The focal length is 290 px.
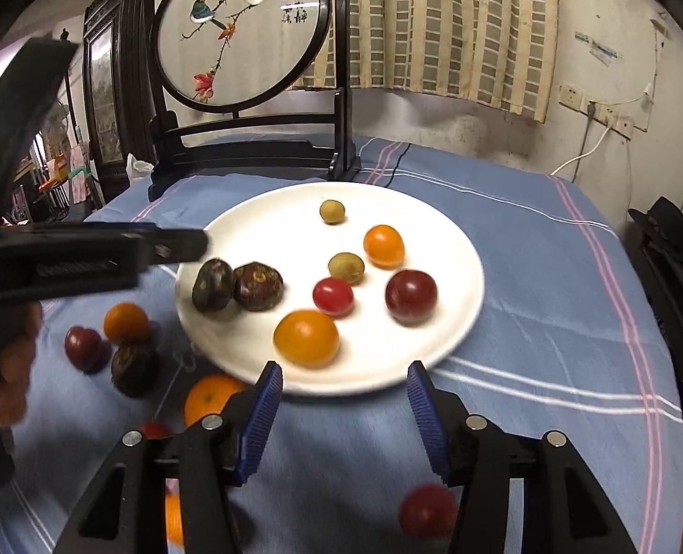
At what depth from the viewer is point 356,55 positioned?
0.689 meters

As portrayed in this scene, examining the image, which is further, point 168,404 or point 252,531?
point 168,404

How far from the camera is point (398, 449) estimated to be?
142 mm

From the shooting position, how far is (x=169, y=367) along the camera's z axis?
18.2cm

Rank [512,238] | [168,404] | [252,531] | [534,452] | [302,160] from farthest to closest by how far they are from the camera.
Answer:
[302,160] > [512,238] > [168,404] > [252,531] > [534,452]

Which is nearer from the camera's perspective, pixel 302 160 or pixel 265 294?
pixel 265 294

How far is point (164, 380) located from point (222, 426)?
5.72 inches

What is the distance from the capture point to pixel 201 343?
160mm

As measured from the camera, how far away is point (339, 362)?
0.602 ft

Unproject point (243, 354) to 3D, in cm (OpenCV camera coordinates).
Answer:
(-6.7, 5.2, 18.4)

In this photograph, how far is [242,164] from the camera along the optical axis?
41.5 centimetres

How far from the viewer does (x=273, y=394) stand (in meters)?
0.102

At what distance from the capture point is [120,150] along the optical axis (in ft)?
3.597

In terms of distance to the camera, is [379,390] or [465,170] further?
[465,170]

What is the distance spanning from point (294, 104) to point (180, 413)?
43.46 inches

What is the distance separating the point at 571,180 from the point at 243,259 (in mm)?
1074

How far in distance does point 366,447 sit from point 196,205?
37.8 centimetres

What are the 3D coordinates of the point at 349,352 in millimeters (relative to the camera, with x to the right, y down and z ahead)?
(5, 51, 191)

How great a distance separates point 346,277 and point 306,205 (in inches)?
5.15

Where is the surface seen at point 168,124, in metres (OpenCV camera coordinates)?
(-0.315, -0.283, 0.398)

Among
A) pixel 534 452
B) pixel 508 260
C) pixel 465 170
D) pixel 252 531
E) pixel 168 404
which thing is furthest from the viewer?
pixel 465 170

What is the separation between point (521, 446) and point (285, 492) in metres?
0.126

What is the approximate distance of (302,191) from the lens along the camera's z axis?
1.047 ft
